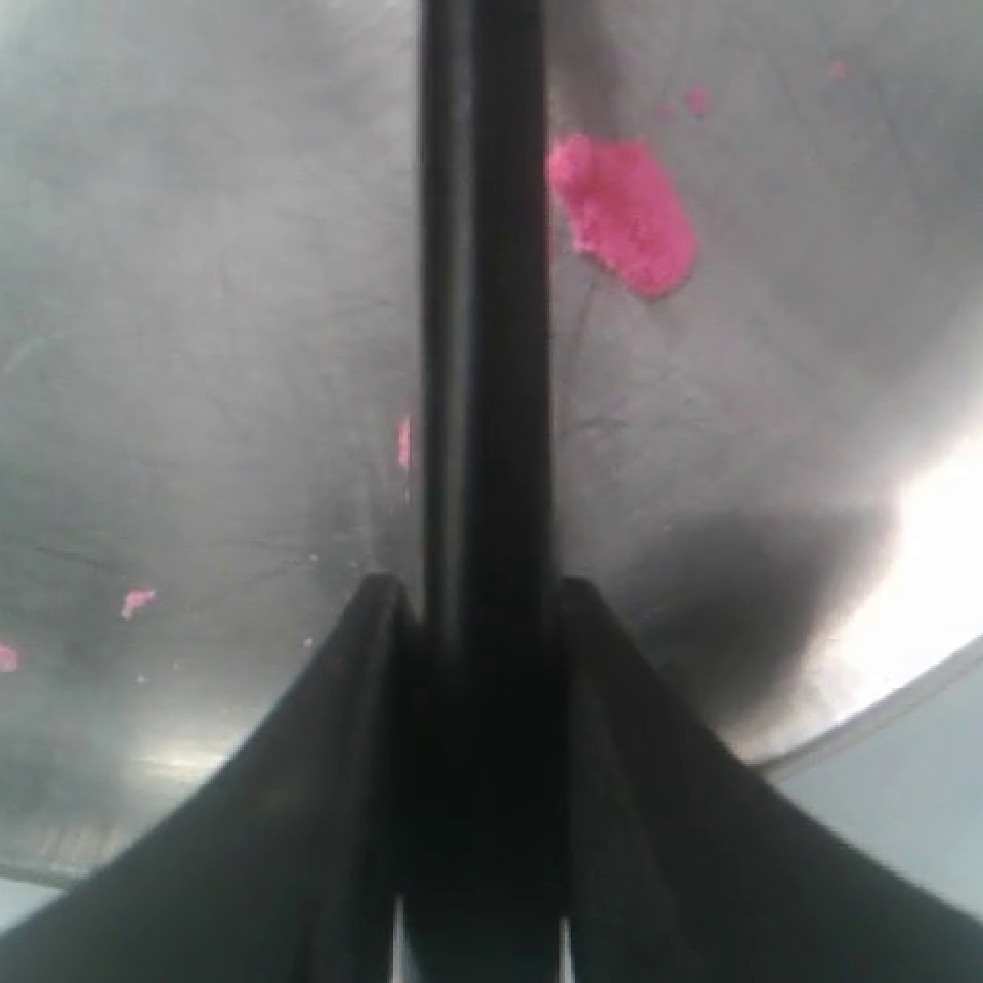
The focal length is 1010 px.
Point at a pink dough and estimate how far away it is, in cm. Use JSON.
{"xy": [615, 193], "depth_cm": 12.3}
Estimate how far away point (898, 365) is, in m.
0.127
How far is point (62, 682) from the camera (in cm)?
13.9
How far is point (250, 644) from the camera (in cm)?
13.7
